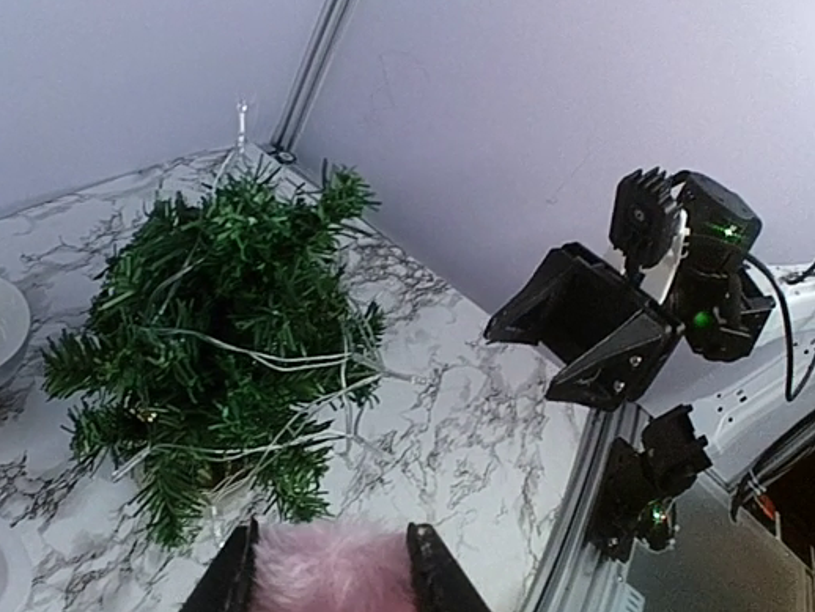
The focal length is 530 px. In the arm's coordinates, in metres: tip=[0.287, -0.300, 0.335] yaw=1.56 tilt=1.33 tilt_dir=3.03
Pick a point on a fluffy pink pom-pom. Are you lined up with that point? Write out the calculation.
Fluffy pink pom-pom: at (331, 578)
Going straight down, the gripper lands at: (334, 549)
Gap right in the picture ≈ -0.006 m
Gap up in the picture ≈ -0.011 m
Picture right, in the arm's axes = (cos(yaw), sin(yaw)) = (cos(1.56), sin(1.56)) = (0.011, 1.000)
Picture up, in the arm's axes = (-sin(yaw), cos(yaw)) = (-1.000, 0.011)
Move = gap right × picture right + gap up × picture up = -0.006 × (0.011, 1.000) + (-0.011) × (-1.000, 0.011) = (0.011, -0.006) m
Target = tip + move = (0.287, -0.300) + (0.011, -0.006) = (0.298, -0.306) m
Length of the move = √(0.011² + (-0.006)²) = 0.013 m
Lined up (within 0.02 m)? 0.013 < 0.02, so yes
